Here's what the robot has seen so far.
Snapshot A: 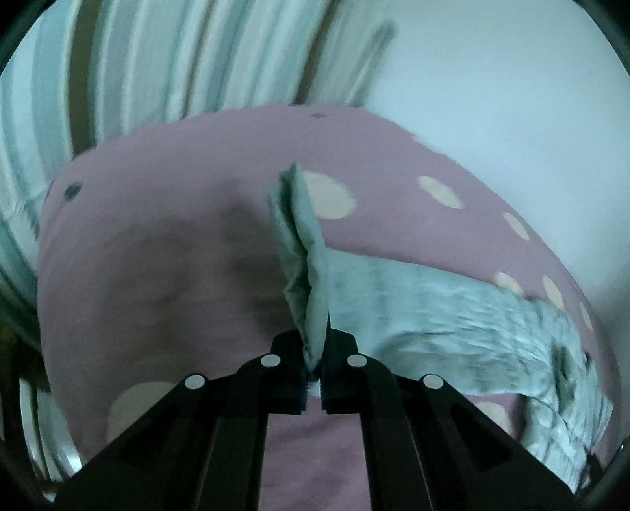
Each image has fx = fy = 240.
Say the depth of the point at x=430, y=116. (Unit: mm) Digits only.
665
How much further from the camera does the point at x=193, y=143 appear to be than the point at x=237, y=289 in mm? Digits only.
142
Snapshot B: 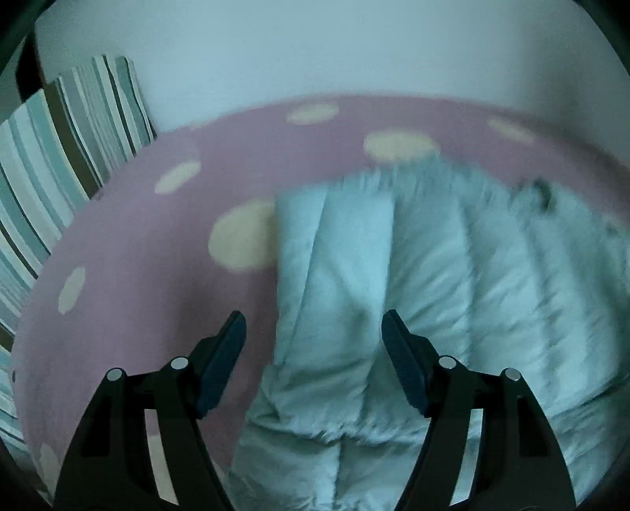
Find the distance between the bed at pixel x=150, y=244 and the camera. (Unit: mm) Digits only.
258
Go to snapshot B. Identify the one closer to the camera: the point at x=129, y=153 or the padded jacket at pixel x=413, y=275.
padded jacket at pixel x=413, y=275
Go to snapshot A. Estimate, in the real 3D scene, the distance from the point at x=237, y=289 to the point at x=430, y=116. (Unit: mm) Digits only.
832
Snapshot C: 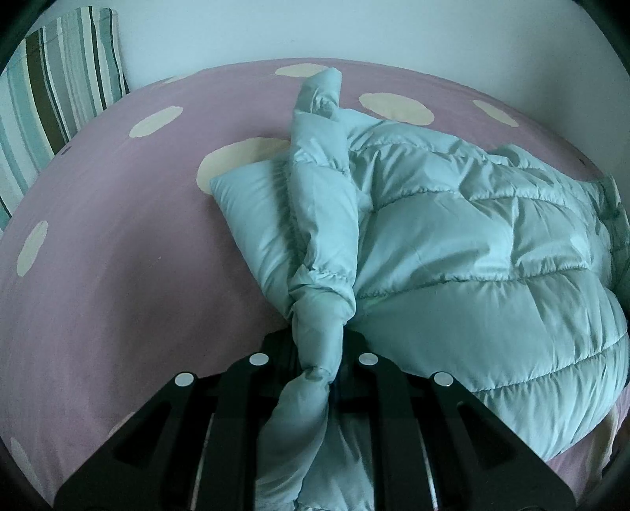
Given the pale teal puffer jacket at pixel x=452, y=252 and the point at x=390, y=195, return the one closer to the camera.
pale teal puffer jacket at pixel x=452, y=252
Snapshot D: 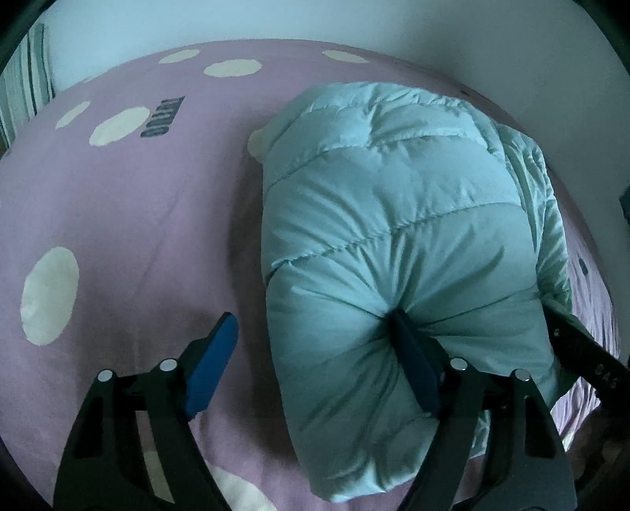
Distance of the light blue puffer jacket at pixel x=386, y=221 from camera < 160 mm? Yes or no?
yes
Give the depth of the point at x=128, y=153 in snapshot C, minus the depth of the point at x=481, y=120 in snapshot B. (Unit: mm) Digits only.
-132
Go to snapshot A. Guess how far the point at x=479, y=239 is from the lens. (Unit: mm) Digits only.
370
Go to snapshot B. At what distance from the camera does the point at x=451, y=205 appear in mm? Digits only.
176
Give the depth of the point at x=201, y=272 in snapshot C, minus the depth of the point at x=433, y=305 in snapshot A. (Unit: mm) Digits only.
-93
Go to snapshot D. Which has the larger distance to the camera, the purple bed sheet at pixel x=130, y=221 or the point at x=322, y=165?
purple bed sheet at pixel x=130, y=221
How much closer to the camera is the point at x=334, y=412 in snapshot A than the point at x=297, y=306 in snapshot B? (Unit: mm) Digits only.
86
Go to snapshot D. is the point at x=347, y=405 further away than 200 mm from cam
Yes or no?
no
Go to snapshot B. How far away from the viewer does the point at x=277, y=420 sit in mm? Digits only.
107
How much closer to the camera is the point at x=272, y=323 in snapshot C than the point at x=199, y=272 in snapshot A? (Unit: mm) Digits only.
80
